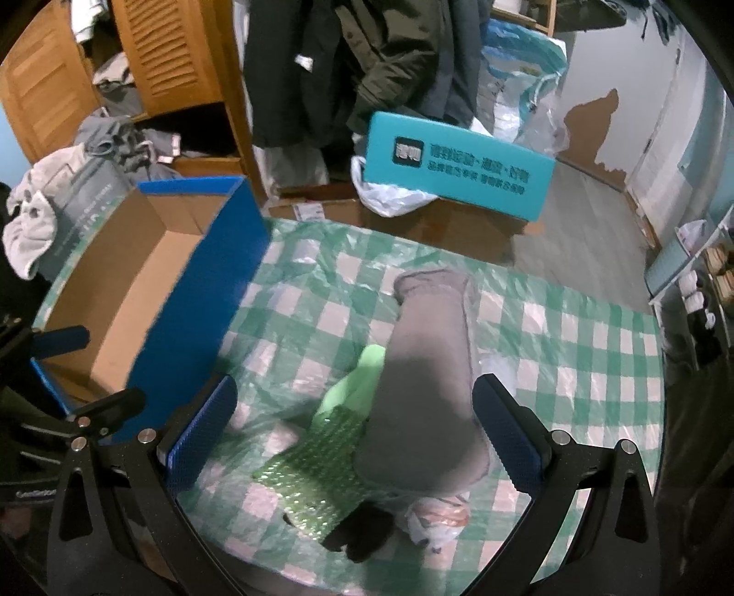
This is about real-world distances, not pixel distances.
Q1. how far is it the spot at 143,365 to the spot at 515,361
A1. 36.6 centimeters.

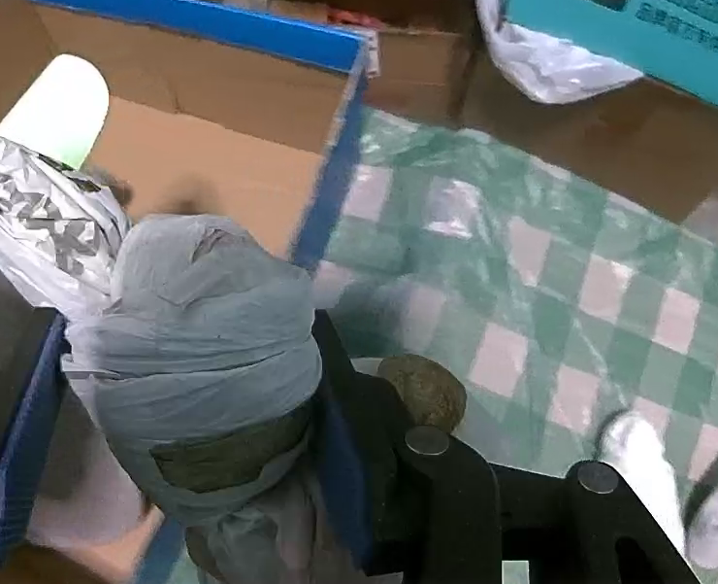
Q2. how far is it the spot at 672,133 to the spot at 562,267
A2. 31.9 centimeters.

